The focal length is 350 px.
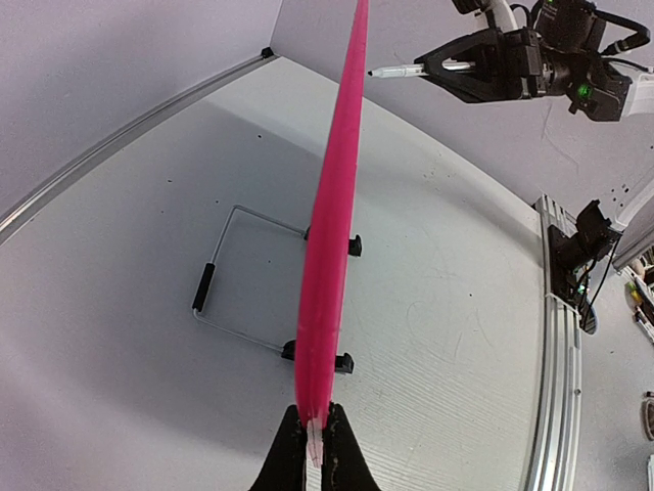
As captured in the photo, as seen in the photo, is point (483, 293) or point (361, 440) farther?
point (483, 293)

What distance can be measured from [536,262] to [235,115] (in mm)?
622

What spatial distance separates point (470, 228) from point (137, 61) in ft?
1.99

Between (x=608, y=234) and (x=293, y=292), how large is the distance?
0.54m

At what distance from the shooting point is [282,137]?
1.805 feet

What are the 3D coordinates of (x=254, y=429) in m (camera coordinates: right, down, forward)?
(-0.060, 0.178, 0.290)

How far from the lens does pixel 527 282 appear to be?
21.23 inches

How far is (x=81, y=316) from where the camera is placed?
292mm

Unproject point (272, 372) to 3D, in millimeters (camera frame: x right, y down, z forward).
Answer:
(-46, 133, 328)

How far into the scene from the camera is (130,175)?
0.41 meters

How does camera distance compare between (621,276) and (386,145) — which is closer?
(386,145)

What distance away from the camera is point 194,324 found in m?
0.33

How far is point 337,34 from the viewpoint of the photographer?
69.5 centimetres

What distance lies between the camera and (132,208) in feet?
1.27

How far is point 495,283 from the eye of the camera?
0.51 m

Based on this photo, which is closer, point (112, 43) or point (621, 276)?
point (112, 43)

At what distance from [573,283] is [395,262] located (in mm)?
415

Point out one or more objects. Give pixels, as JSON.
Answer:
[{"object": "wire stand", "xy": [204, 287]}]
